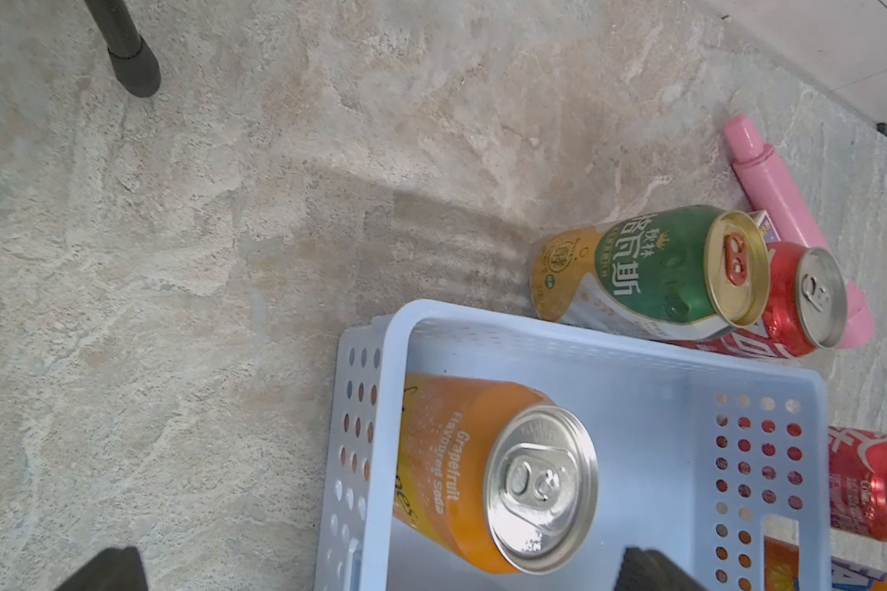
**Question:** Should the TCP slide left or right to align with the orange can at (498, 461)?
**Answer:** right

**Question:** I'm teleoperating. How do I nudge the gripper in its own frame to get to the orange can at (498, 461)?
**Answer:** 1.5 inches right, 1.6 inches down, 2.6 inches forward

